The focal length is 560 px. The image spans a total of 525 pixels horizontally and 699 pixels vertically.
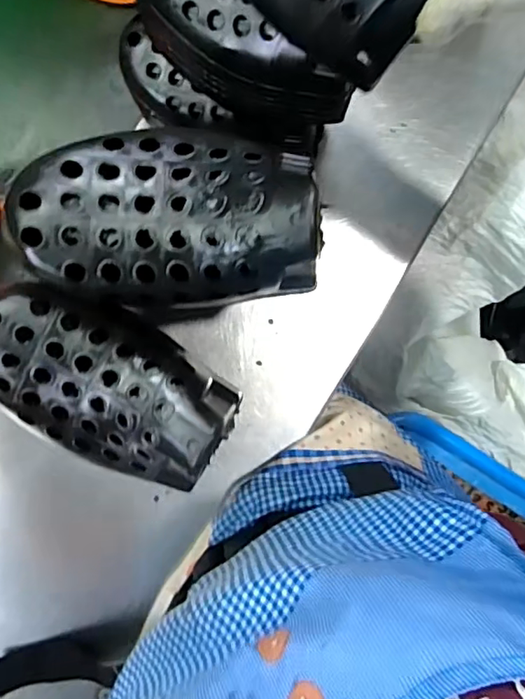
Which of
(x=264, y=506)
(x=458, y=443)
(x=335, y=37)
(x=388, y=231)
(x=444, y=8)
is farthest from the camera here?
(x=458, y=443)

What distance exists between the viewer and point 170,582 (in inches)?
16.73

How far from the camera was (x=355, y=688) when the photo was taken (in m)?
0.20

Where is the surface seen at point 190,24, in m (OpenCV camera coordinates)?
(-0.040, -0.182, 0.320)

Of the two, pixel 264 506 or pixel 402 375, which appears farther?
pixel 402 375

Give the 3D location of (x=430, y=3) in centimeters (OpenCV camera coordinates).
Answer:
(6.9, -14.2, 23.6)

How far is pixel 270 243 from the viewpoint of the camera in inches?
9.46

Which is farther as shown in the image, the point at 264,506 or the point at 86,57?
the point at 86,57

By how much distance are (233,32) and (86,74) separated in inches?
7.94

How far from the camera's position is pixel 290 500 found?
0.41 meters

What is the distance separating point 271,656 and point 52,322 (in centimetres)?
18.5

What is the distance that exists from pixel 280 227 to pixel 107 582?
331 millimetres

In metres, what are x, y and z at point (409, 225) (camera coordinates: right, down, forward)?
(0.118, -0.099, 0.453)

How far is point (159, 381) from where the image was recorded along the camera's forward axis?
0.914ft

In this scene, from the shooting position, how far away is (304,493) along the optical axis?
1.339 ft

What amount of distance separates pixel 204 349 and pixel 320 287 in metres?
0.10

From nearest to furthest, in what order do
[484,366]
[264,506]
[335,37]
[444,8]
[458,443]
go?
[444,8] < [335,37] < [264,506] < [458,443] < [484,366]

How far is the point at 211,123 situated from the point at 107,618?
37.2 cm

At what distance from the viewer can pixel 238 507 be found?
414 millimetres

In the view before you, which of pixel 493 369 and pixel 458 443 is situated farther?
pixel 493 369

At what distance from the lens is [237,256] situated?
0.25 metres

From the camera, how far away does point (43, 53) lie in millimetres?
459

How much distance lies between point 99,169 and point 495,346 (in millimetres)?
626
